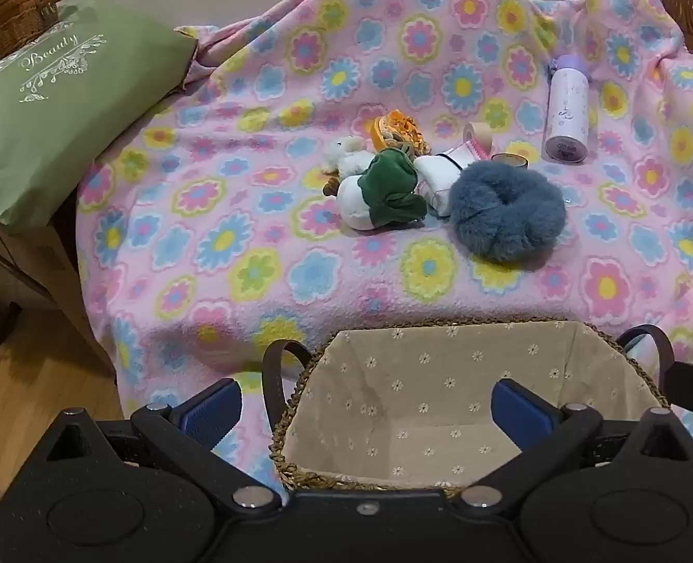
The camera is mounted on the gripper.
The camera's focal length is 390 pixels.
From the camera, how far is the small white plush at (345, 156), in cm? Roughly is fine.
about 44 cm
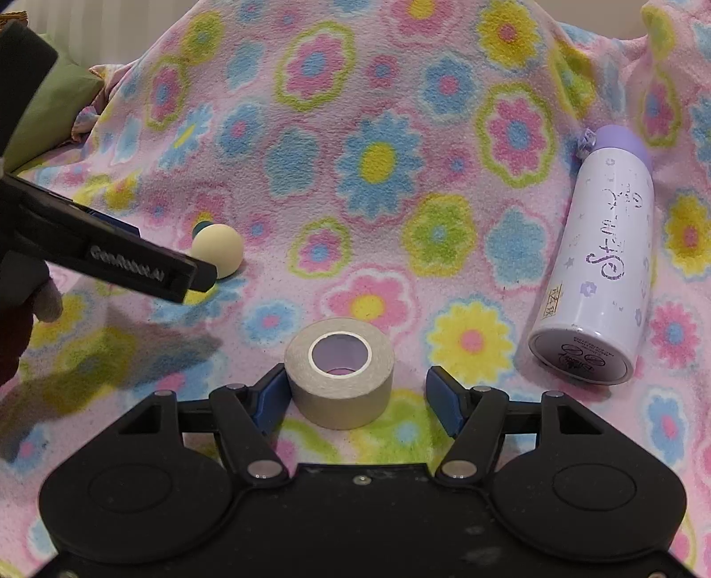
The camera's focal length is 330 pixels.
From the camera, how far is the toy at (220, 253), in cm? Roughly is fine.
about 19 cm
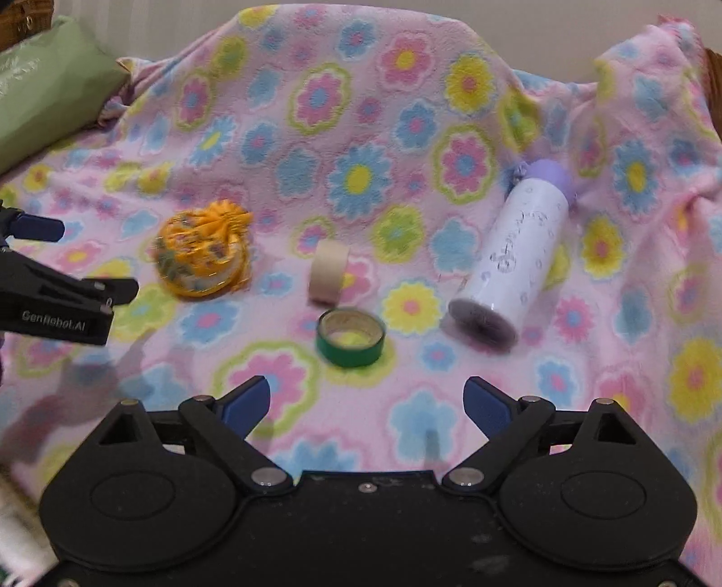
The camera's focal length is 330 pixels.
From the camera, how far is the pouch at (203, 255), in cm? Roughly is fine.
about 23 cm
